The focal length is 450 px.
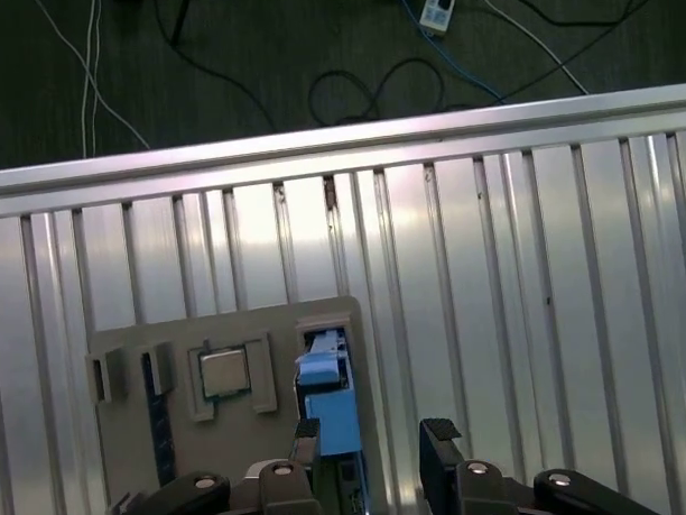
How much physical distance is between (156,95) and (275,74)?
0.326m

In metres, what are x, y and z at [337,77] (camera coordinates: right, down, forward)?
(-0.013, -0.484, 1.208)

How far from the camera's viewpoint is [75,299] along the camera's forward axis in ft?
1.134

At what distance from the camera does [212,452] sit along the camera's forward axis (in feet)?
1.087

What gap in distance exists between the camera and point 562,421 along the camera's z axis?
348mm

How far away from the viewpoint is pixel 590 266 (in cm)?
35.4

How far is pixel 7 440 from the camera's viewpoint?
1.113 feet

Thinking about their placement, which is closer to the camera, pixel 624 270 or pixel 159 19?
pixel 624 270

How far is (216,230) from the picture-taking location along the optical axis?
13.73 inches

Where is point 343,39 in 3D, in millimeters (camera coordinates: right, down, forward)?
(2, -588, 1209)

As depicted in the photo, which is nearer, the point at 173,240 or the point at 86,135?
the point at 173,240

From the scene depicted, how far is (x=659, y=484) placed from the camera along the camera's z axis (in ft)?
1.130

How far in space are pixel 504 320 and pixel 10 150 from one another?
1.376 metres

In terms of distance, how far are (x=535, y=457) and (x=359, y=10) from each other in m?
1.202

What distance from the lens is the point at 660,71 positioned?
1230 mm

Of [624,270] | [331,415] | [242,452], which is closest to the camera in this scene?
[331,415]

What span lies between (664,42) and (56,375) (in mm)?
1587

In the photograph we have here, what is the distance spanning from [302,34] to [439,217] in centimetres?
104.1

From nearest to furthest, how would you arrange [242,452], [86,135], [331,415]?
[331,415]
[242,452]
[86,135]

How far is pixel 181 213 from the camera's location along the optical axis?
355 millimetres

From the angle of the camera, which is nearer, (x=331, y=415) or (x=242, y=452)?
(x=331, y=415)

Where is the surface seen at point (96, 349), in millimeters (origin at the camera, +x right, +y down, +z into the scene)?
(-185, 69, 332)

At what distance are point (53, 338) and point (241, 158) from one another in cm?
20.4
